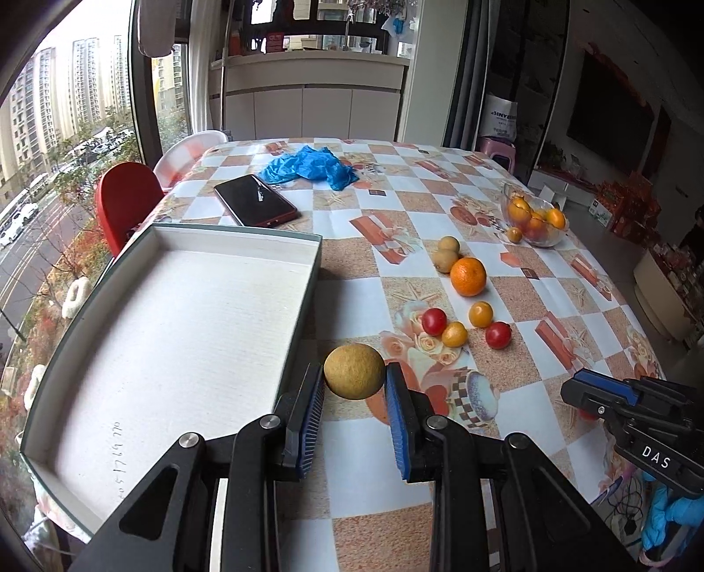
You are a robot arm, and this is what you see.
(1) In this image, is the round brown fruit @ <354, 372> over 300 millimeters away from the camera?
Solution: no
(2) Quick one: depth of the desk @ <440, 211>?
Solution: 36.9 centimeters
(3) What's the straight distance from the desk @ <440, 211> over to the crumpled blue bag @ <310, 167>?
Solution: 21.1 centimeters
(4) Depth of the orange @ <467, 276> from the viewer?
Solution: 23.7 centimeters
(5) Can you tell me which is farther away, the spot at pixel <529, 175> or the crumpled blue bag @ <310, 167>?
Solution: the spot at pixel <529, 175>
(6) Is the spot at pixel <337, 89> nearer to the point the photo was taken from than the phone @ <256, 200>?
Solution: no
